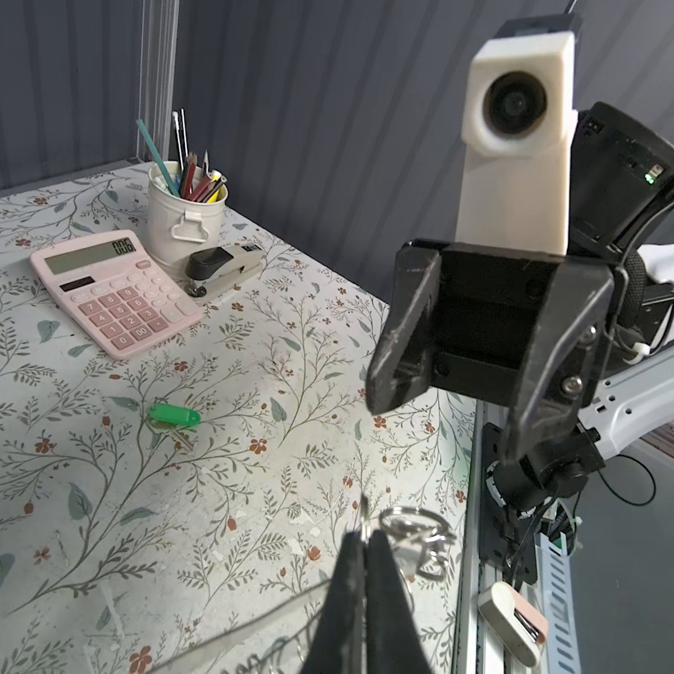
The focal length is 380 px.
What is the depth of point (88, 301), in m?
0.412
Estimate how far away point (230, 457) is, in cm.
38.5
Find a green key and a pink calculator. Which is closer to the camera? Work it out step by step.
Green key: pixel (173, 415), depth ≈ 38.1 cm
Pink calculator: pixel (109, 286), depth ≈ 43.7 cm
Compare the depths: 38.1 < 43.7
Closer: green key
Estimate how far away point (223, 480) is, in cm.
36.6
